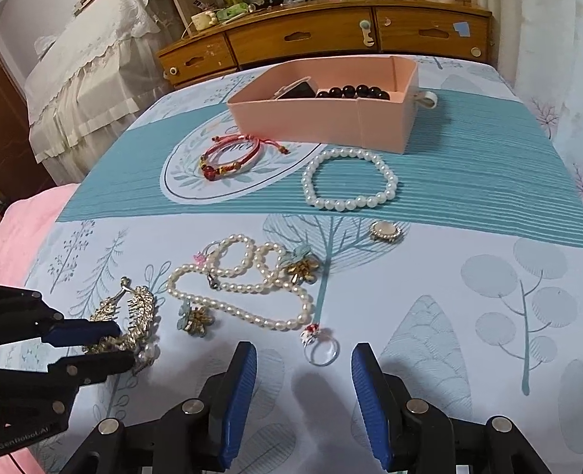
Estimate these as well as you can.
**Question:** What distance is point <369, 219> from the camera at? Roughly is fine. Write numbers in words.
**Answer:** nineteen centimetres

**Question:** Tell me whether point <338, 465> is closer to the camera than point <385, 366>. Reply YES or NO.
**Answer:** YES

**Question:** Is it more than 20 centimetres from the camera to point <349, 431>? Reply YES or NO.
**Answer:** NO

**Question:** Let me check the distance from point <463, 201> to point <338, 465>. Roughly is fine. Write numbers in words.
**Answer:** eighteen centimetres

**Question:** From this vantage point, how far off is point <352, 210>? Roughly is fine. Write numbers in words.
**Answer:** twenty centimetres

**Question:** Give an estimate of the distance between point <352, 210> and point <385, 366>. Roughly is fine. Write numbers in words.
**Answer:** eleven centimetres

